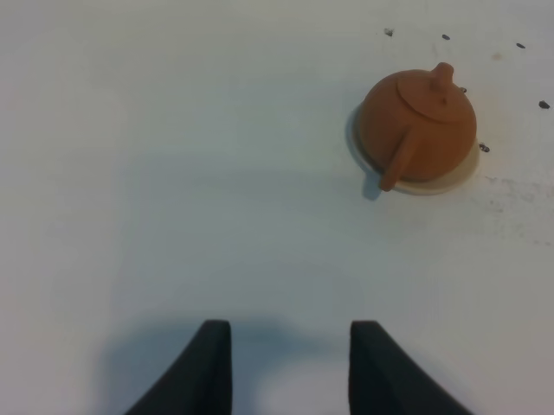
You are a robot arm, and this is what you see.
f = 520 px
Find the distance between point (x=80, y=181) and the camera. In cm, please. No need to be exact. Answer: 38 centimeters
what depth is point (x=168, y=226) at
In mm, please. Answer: 373 millimeters
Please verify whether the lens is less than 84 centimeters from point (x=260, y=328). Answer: yes
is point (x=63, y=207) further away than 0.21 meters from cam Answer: yes
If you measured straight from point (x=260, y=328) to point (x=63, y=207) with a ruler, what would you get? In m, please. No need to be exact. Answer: 0.16 meters
